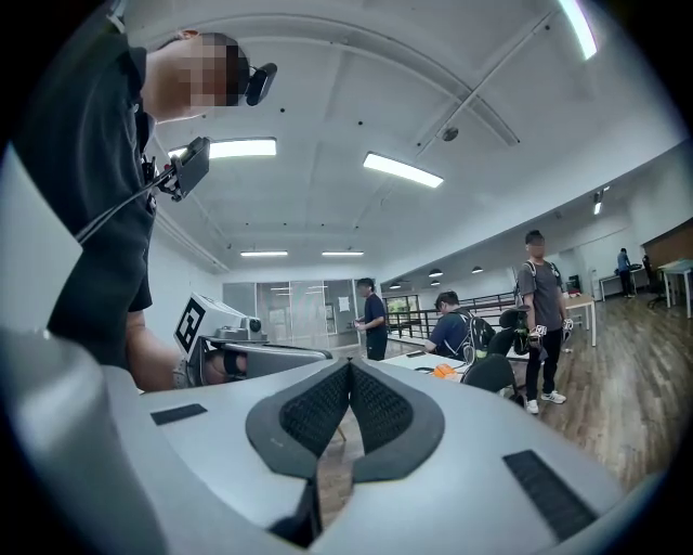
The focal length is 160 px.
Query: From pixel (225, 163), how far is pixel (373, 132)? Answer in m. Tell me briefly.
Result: Close to 2.45 m.
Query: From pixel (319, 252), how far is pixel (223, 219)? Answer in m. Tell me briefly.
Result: Close to 3.07 m.
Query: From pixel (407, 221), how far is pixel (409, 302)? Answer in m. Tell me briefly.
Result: Close to 2.80 m.
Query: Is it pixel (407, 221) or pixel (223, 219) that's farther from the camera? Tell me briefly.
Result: Pixel (407, 221) sits farther back.
